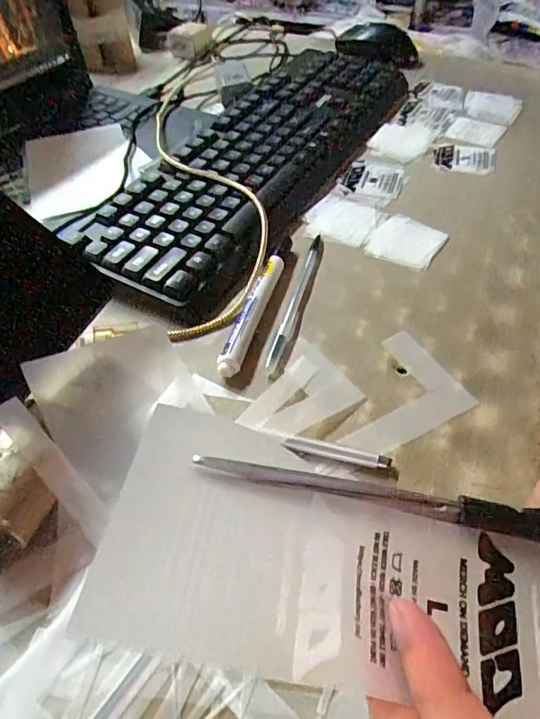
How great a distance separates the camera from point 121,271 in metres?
0.35

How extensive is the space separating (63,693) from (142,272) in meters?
0.25

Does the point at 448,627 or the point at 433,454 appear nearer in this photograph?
the point at 448,627

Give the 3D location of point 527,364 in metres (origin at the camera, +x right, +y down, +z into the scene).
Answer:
(0.164, 0.003, 0.307)

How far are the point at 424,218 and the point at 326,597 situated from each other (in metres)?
0.36

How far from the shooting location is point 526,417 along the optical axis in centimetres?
28.1

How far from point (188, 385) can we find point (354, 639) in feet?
0.61

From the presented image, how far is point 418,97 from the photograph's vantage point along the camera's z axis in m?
0.57

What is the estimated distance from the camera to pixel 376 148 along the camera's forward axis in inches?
19.75

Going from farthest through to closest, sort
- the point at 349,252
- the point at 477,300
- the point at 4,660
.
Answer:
the point at 349,252
the point at 477,300
the point at 4,660

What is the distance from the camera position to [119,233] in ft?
1.22

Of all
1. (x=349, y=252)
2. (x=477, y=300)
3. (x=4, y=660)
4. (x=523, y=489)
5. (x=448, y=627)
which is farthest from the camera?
(x=349, y=252)

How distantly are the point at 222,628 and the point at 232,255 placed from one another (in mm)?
291

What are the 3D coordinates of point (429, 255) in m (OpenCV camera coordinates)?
(0.127, -0.083, 0.384)

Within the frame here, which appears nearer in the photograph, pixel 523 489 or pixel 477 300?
pixel 523 489

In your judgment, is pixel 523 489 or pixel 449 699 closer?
pixel 449 699

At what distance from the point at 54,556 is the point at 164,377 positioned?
109 mm

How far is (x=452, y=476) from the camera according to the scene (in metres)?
0.26

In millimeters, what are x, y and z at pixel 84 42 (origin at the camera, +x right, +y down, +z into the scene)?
(-244, -418, 636)

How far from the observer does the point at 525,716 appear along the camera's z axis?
128 millimetres

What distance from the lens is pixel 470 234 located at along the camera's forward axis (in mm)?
402

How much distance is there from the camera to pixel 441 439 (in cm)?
27.4

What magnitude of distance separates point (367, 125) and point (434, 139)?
0.07 m
